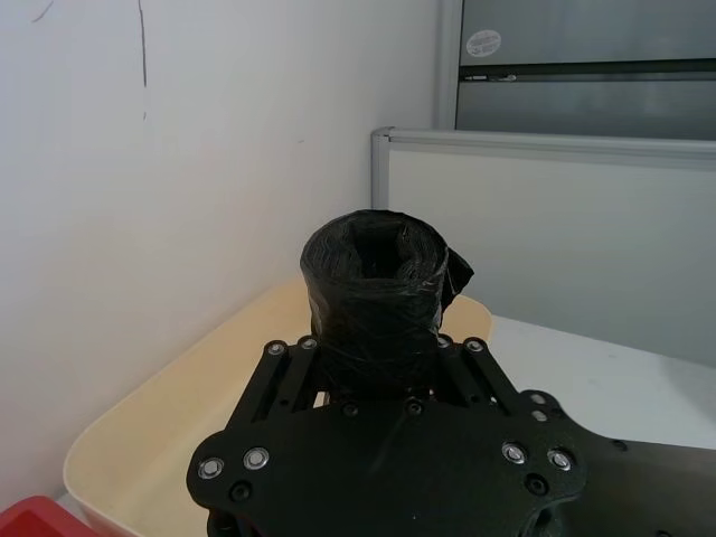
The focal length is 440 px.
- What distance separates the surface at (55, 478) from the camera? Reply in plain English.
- From the lens, the surface at (55, 478) is about 37 centimeters away.
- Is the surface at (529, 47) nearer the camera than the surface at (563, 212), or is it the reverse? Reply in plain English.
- Between the surface at (529, 47) and the surface at (563, 212), the one more in the foreground is the surface at (563, 212).
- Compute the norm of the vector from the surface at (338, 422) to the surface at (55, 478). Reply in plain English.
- Measured in 3D, the distance from the surface at (338, 422) to the surface at (55, 478) is 38 centimeters.
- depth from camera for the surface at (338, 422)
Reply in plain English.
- The camera's distance to the surface at (338, 422) comes out to 12 centimeters.
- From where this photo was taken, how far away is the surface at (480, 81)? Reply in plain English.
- The distance between the lens and the surface at (480, 81) is 89 centimeters.
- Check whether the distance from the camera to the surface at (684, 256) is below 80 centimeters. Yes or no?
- yes
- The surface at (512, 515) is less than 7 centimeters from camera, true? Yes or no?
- no
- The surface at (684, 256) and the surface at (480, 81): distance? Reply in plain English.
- As the crow flies, the surface at (684, 256) to the surface at (480, 81) is 51 centimeters.
